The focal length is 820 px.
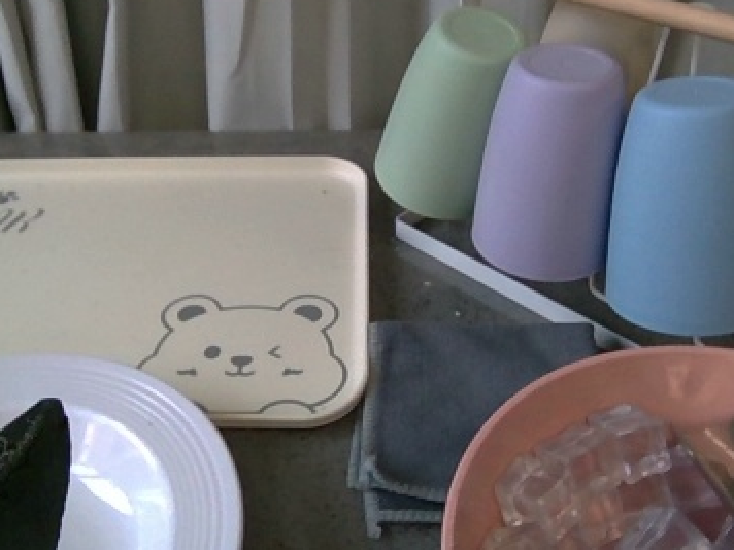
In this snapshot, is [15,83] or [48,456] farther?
[15,83]

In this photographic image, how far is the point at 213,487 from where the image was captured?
0.34m

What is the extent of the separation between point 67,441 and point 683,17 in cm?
40.5

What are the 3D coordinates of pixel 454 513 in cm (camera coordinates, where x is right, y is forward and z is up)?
(2.7, 26.0, -7.5)

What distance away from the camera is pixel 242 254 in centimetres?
53.6

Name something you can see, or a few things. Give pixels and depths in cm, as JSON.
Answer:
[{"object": "pink ice bowl", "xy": [508, 445], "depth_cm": 29.5}, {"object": "plate", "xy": [182, 456], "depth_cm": 35.5}]

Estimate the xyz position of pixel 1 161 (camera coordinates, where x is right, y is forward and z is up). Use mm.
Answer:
(-283, 622, 88)

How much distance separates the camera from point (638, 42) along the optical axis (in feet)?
1.53

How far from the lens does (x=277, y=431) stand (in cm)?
41.0

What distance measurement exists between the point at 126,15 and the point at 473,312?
14.16 inches

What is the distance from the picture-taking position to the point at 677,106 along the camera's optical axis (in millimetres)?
350

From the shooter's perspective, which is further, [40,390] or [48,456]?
[40,390]

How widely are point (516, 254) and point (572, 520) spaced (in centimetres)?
16.1

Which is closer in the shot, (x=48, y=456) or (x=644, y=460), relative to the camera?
(x=48, y=456)

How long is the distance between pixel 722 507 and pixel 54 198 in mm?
481

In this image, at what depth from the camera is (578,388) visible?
310 mm

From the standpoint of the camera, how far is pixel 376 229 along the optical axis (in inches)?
22.04

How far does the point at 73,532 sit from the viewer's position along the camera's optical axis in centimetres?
35.3
